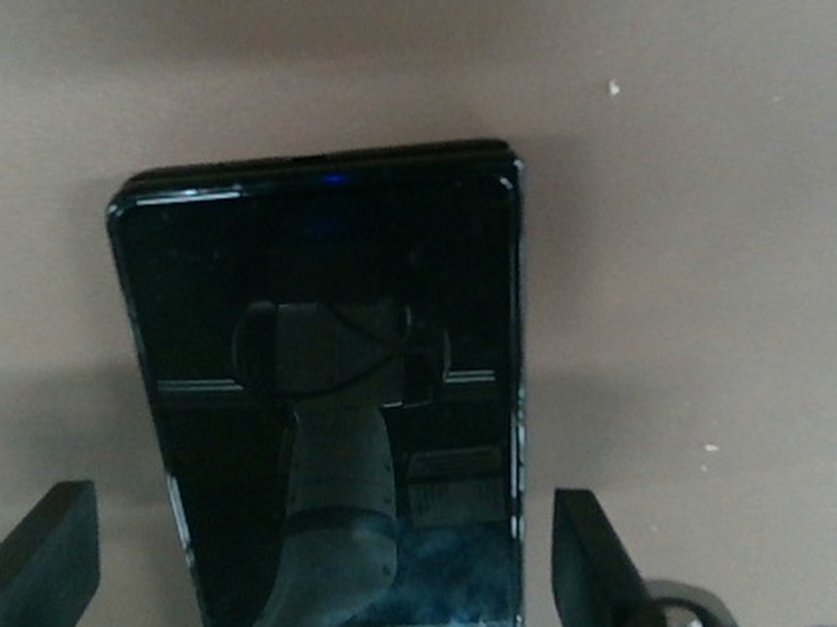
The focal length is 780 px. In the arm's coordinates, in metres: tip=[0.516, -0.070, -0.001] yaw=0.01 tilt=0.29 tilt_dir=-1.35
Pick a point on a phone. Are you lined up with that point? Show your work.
Phone: pixel (329, 419)
Where the gripper would land: (332, 505)
Error right in the image ≈ 0.000 m
Error up in the image ≈ 0.027 m
Image right, in the arm's axes = (cos(yaw), sin(yaw)) = (cos(0.01), sin(0.01)) = (1.000, 0.010)
Image up, in the arm's axes = (-sin(yaw), cos(yaw)) = (-0.010, 1.000)
Move = error right × image right + error up × image up = 0.000 × (1.000, 0.010) + 0.027 × (-0.010, 1.000) = (0.000, 0.027) m
New position = tip + move = (0.516, -0.070) + (0.000, 0.027) = (0.516, -0.043) m
Distance to move = √(0.000² + 0.027²) = 0.027 m
Lined up (within 0.02 m)? 0.027 ≥ 0.02, so no
